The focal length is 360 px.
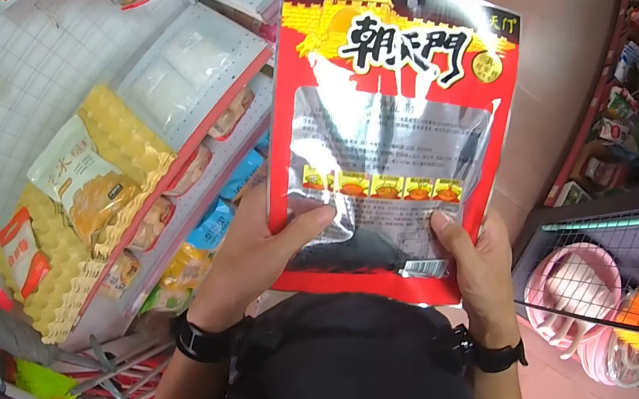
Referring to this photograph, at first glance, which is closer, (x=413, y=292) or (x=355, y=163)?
(x=355, y=163)

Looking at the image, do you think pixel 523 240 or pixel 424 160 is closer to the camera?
pixel 424 160

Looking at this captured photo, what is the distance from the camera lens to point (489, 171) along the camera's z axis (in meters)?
0.272

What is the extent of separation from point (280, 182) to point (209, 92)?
0.577 metres

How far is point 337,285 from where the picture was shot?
32.3cm

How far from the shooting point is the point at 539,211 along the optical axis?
1.256 meters

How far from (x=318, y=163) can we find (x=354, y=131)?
3.6 cm

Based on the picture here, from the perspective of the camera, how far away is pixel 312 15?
230 millimetres

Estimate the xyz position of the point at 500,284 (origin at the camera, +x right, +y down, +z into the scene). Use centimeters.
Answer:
(15.1, 7.5, 27.1)

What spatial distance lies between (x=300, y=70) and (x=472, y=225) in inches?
7.56

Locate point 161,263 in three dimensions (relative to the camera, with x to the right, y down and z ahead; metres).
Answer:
(-0.478, 0.201, 1.014)

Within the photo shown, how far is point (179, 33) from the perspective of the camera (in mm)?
776

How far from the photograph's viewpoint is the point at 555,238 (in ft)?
3.367

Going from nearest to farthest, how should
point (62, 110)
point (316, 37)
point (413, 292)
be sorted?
point (316, 37) < point (413, 292) < point (62, 110)

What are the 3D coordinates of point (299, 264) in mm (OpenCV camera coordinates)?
(-17, 55, 301)

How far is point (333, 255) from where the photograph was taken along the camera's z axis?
0.290 m

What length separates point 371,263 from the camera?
0.291 metres

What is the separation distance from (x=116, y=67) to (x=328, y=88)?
0.814 m

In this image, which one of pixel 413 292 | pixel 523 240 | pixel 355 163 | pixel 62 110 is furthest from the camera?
pixel 523 240

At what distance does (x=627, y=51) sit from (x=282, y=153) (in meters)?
1.773

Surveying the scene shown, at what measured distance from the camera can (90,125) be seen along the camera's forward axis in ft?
2.301

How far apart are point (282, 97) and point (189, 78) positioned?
23.50 inches
